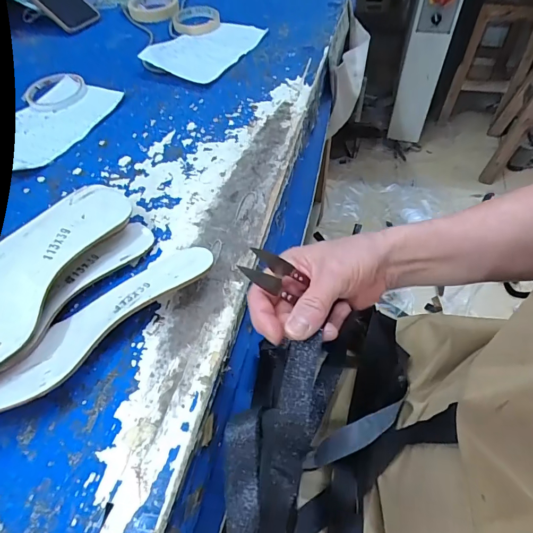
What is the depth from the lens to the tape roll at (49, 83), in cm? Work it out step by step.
Edge pixels: (25, 102), (84, 80)
True size across the view ≈ 9.5 cm
Size in pixels = √((84 - 25)² + (102 - 80)²) = 63 px
Focal length ≈ 390 px
Depth = focal length × true size / size in pixels = 390 × 9.5 / 63 = 58.8 cm
